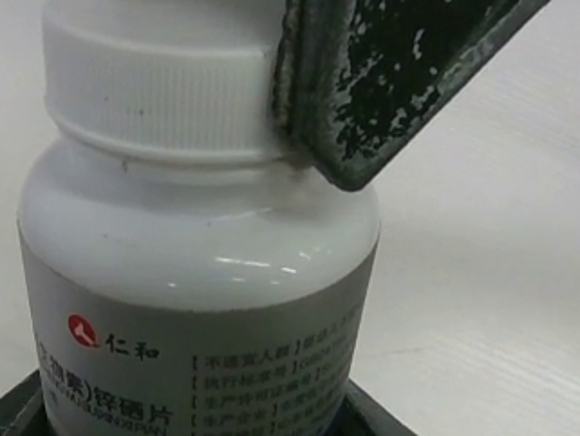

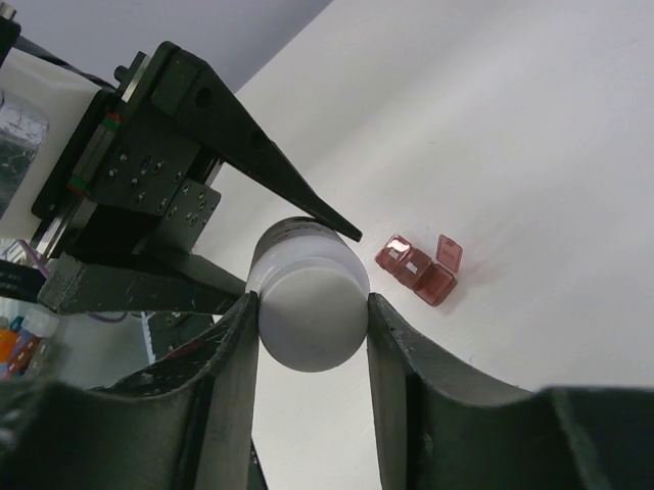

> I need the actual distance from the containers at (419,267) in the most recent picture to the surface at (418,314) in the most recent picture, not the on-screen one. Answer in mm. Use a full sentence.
The estimated distance from the surface at (418,314) in the most recent picture to the containers at (419,267) in the most recent picture is 51mm.
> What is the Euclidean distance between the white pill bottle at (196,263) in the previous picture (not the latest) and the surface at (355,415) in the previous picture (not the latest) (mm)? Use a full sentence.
A string stretched from the white pill bottle at (196,263) in the previous picture (not the latest) to the surface at (355,415) in the previous picture (not the latest) would measure 50mm.
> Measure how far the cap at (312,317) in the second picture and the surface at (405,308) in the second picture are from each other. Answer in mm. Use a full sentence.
Measured point to point, the cap at (312,317) in the second picture and the surface at (405,308) in the second picture are 318mm apart.
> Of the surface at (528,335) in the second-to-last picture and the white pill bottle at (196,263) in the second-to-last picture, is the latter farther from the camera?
no
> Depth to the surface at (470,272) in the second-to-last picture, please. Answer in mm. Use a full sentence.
The z-distance from the camera to the surface at (470,272) in the second-to-last picture is 412mm.
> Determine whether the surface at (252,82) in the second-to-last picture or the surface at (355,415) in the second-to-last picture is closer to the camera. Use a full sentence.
Depth-wise, of the surface at (252,82) in the second-to-last picture and the surface at (355,415) in the second-to-last picture, the nearer is the surface at (252,82) in the second-to-last picture.
